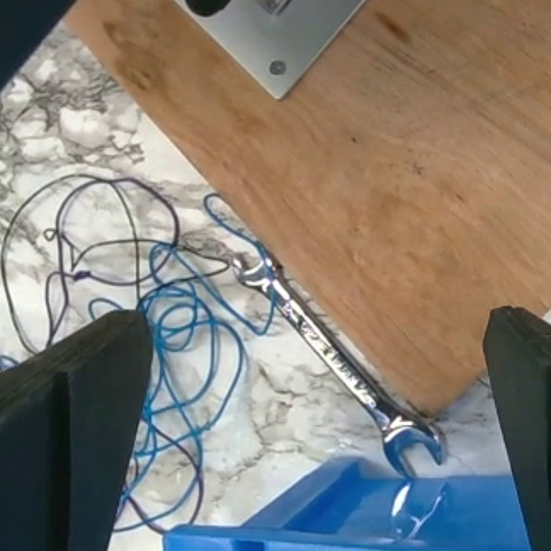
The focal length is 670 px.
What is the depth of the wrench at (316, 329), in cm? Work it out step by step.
Real size ~ 12.5 cm
Endpoints: (259, 260), (412, 445)
Size in the image = sqrt((412 - 259)**2 + (445 - 260)**2) = 240 px
Distance from the camera = focal length * real size / size in the image = 670 * 12.5 / 240 = 34.9 cm
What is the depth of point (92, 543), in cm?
11.1
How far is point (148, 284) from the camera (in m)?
0.386
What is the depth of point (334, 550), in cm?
22.8
